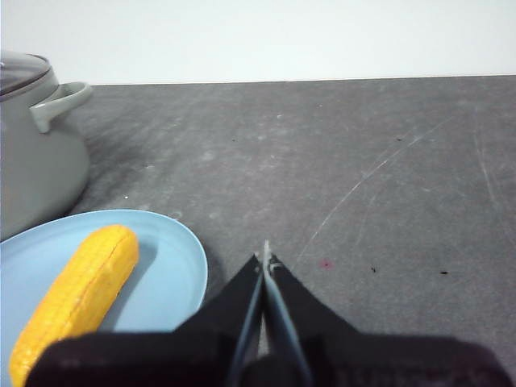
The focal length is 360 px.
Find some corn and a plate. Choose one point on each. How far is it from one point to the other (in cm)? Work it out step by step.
Corn: at (81, 298), depth ≈ 23.6 cm
Plate: at (173, 267), depth ≈ 30.1 cm
Gap in the image plane ≈ 4.3 cm
Depth gap = 30.1 − 23.6 = 6.5 cm
Distance = √(gap in the image plane² + depth gap²) = √(4.3² + 6.5²) = 7.8 cm
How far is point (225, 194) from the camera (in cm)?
40.1
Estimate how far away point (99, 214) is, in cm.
34.0
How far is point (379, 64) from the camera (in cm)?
70.7
